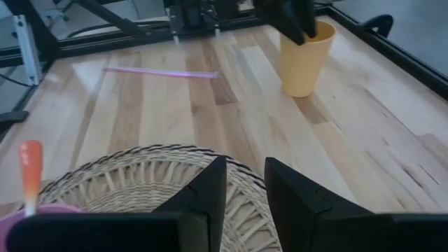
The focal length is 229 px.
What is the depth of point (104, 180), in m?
0.296
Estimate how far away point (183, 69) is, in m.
0.472
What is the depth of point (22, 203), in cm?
28.2
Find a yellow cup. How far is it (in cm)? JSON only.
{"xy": [305, 59], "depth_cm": 32.3}
